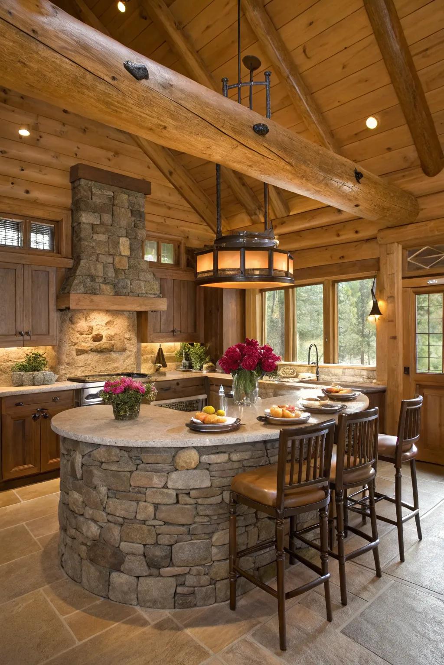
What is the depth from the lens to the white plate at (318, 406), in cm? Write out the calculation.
Edge pixels: (297, 403), (343, 408)
True span across the line of sight ≈ 35.7 cm
Span in pixels = √((343 - 297)² + (408 - 403)²) = 46 px
Focal length ≈ 420 px
Distance from the camera = focal length × true span / span in pixels = 420 × 35.7 / 46 = 326.0 cm
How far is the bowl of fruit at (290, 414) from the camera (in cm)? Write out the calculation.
Edge pixels: (264, 414), (310, 414)
True span across the line of sight ≈ 31.3 cm
Span in pixels = 310 - 264 = 46 px
Distance from the camera = focal length × true span / span in pixels = 420 × 31.3 / 46 = 285.8 cm
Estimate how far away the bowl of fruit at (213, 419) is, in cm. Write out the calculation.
Edge pixels: (186, 423), (241, 423)
True span across the line of sight ≈ 34.6 cm
Span in pixels = 241 - 186 = 55 px
Distance from the camera = focal length × true span / span in pixels = 420 × 34.6 / 55 = 264.2 cm
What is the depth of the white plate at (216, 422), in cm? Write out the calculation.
Edge pixels: (190, 419), (234, 421)
True span across the line of sight ≈ 28.5 cm
Span in pixels = √((234 - 190)² + (421 - 419)²) = 44 px
Distance from the camera = focal length × true span / span in pixels = 420 × 28.5 / 44 = 272.0 cm
